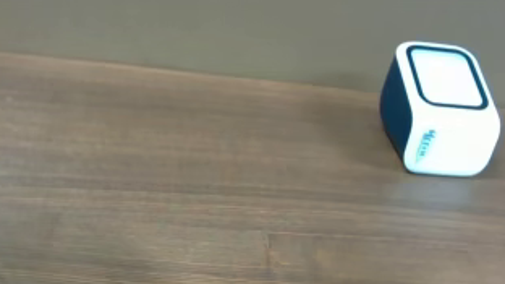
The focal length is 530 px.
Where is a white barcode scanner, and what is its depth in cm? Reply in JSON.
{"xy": [441, 119], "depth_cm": 48.0}
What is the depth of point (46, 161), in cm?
45.5
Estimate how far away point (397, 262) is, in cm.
41.0
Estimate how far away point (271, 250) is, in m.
0.403
